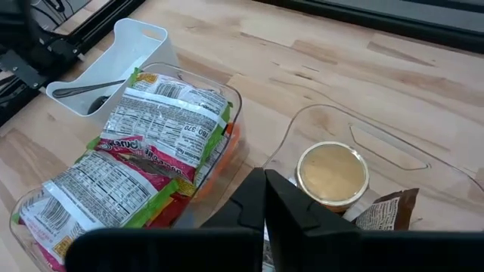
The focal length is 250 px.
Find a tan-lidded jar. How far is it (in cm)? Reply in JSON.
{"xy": [331, 168], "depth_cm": 21.1}
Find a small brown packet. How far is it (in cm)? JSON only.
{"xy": [387, 215], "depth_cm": 19.7}
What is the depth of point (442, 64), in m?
0.367
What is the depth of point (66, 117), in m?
0.483
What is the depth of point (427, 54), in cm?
38.1
